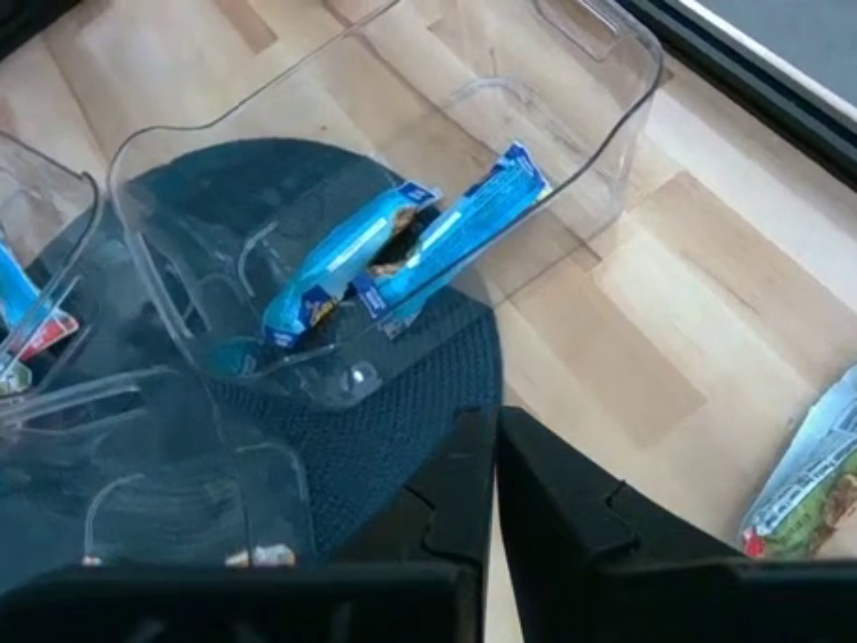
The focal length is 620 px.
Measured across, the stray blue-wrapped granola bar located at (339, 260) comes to 2.8 cm.
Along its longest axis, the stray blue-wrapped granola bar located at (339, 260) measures 12.9 cm.
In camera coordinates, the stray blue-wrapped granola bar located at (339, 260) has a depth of 35.9 cm.
